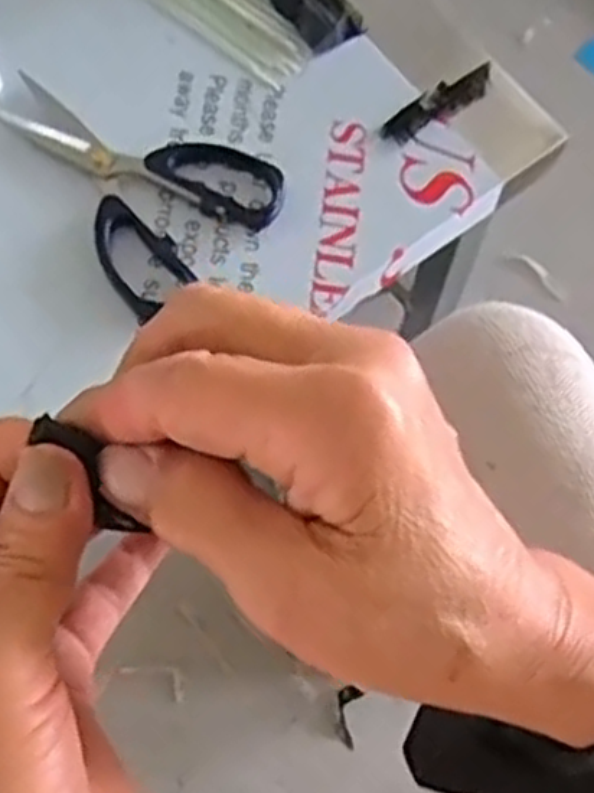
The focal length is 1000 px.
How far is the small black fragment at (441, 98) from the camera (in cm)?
63.4
